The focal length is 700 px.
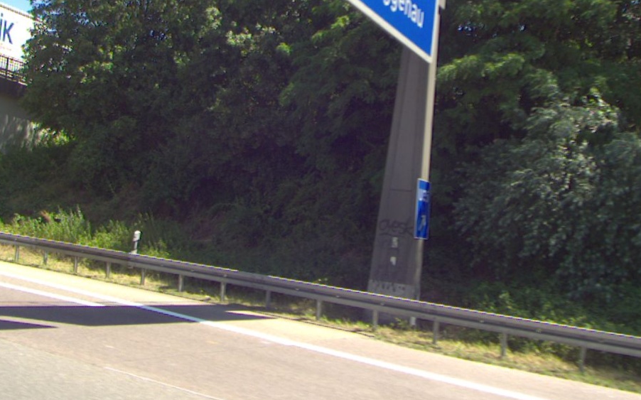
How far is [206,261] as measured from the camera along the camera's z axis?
62.5 ft

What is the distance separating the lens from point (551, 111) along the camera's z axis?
15.9 meters

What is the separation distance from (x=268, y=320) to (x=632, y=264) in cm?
807

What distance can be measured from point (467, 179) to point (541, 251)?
4028 mm

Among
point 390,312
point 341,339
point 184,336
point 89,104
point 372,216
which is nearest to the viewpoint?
point 184,336

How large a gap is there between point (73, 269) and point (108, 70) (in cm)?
854

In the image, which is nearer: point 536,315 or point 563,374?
point 563,374

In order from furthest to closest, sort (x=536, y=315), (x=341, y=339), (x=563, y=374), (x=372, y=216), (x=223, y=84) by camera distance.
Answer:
(x=223, y=84) → (x=372, y=216) → (x=536, y=315) → (x=341, y=339) → (x=563, y=374)

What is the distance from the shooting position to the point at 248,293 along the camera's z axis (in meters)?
17.8

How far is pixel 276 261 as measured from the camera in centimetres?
1915

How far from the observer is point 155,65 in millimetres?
26432

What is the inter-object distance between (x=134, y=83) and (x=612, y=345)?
65.3 feet

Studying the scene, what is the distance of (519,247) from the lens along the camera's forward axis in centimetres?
1673

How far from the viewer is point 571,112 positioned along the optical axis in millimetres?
15655

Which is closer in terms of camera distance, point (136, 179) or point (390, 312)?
point (390, 312)

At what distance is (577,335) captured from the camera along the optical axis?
11.7m

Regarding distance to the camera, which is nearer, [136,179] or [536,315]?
[536,315]

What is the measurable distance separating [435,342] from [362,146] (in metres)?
9.84

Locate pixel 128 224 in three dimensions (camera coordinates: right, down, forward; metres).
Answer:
(-6.49, 0.81, 23.37)

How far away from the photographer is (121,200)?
25.4 m

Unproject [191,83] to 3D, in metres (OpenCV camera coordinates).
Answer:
(-4.58, -3.94, 24.78)

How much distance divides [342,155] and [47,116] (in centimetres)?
1243

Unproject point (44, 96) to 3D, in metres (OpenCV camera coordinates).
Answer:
(-10.99, -3.94, 27.62)
